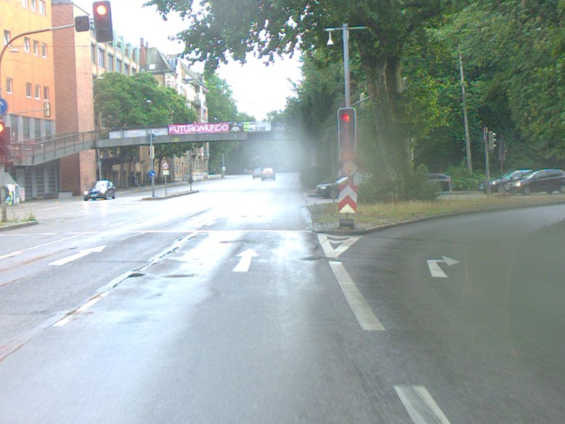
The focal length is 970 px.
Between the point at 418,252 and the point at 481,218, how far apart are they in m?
13.3

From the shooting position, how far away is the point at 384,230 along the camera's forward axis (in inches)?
1087

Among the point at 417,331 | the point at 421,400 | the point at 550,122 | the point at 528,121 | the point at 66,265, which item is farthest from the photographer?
the point at 528,121

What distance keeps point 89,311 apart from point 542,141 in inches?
547

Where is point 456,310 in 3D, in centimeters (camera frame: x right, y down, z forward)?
(205, 111, 1164)

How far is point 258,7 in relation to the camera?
122 ft

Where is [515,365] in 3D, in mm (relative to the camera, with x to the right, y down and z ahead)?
(1934, 1209, 8193)

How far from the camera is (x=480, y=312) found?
38.1ft

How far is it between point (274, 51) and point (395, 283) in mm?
29490

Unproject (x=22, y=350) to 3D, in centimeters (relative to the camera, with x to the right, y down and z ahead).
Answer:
(-233, 118, 866)

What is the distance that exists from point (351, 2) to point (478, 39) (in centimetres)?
2001

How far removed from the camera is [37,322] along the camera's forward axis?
34.2 feet

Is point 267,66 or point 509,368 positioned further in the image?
point 267,66

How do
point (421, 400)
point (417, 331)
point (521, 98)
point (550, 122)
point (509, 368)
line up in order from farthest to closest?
1. point (521, 98)
2. point (550, 122)
3. point (417, 331)
4. point (509, 368)
5. point (421, 400)

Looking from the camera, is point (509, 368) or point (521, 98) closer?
point (509, 368)

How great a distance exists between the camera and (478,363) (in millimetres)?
8239

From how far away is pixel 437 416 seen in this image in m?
6.46

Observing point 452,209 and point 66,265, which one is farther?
point 452,209

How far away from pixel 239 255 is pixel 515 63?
808cm

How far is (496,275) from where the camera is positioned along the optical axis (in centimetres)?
1643

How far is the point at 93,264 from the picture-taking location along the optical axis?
17.3m

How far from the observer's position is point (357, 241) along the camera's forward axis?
76.7ft

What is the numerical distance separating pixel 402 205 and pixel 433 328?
86.4 ft
